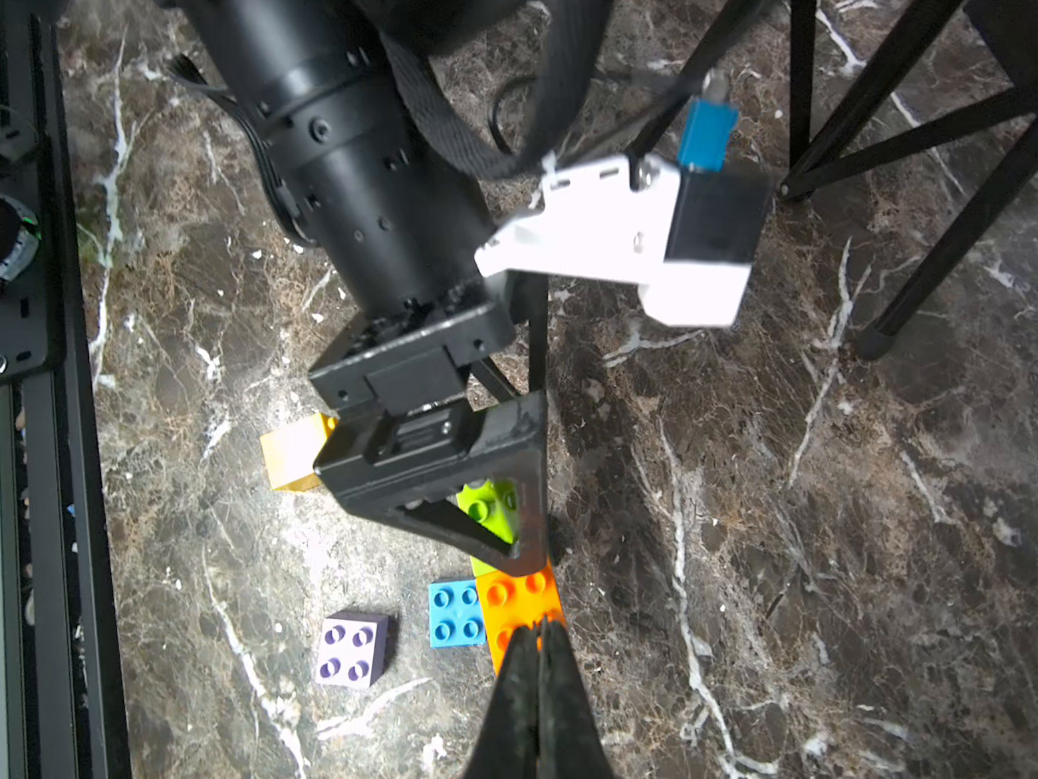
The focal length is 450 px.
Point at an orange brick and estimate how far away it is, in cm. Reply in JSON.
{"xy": [517, 600], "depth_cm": 18.3}
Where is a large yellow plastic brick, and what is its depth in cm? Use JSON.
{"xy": [291, 448], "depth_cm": 26.9}
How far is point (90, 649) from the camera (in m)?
0.279
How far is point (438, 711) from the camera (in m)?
0.264
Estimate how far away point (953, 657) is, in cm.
25.7
